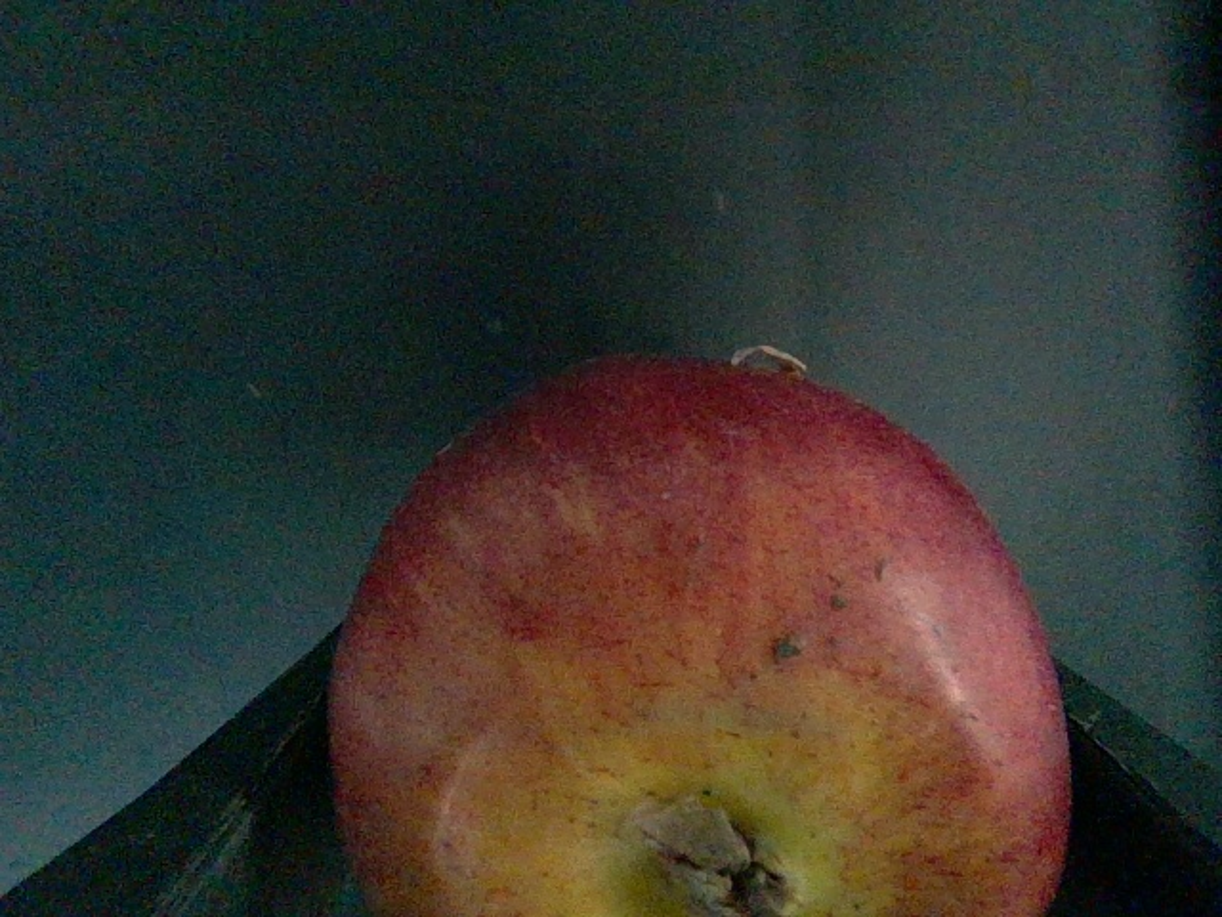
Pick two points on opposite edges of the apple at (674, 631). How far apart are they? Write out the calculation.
Actual size ≈ 6.6 cm
Opposite edges: (342, 631), (1043, 631)
Apparent size = 1043 - 342 = 701 px
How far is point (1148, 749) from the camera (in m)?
0.070
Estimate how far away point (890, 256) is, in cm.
19.5
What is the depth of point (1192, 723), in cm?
18.8
